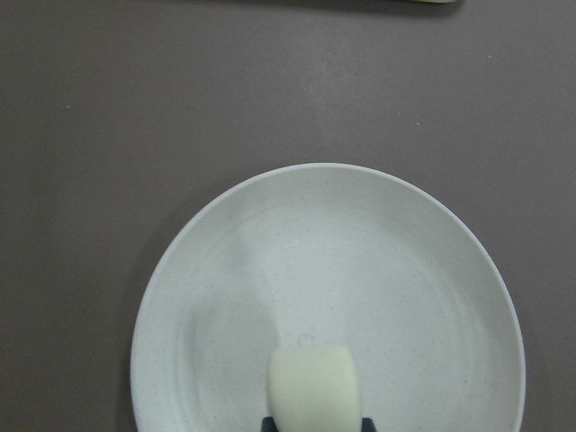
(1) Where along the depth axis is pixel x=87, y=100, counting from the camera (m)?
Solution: Around 0.257 meters.
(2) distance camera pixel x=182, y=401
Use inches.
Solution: Around 8.2 inches.
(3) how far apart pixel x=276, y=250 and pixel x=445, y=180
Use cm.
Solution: Around 12.4 centimeters.
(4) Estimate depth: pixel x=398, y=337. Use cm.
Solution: Around 23.9 centimeters.
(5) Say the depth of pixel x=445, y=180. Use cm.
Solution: Around 27.7 centimeters.
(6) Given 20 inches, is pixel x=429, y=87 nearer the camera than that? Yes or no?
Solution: Yes.
